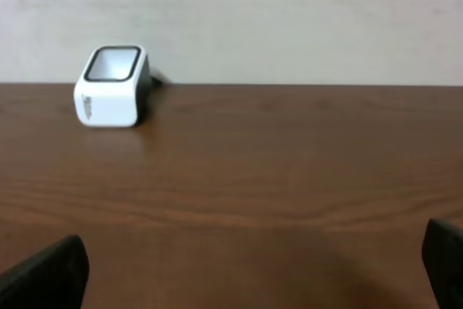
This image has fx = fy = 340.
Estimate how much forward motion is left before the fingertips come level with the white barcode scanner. around 0.371 m
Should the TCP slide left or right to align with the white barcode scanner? left
